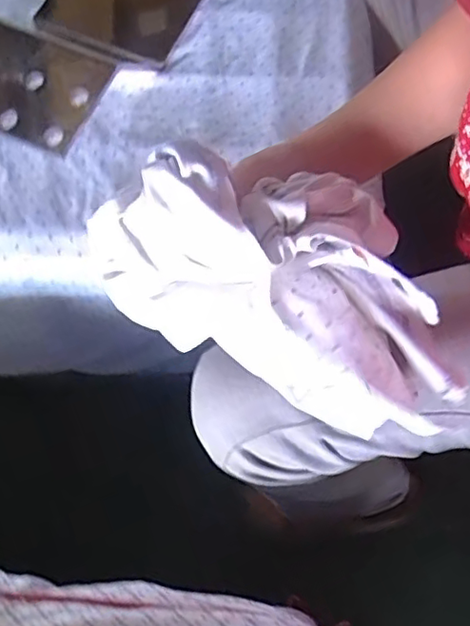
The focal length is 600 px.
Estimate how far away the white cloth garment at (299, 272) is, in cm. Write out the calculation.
Edges: (97, 210), (465, 396)
True span: about 26.8 cm
Span in pixels = sqrt((465 - 97)^2 + (396 - 210)^2) = 412 px
Distance from the camera = focal length * true span / span in pixels = 600 * 26.8 / 412 = 39.0 cm
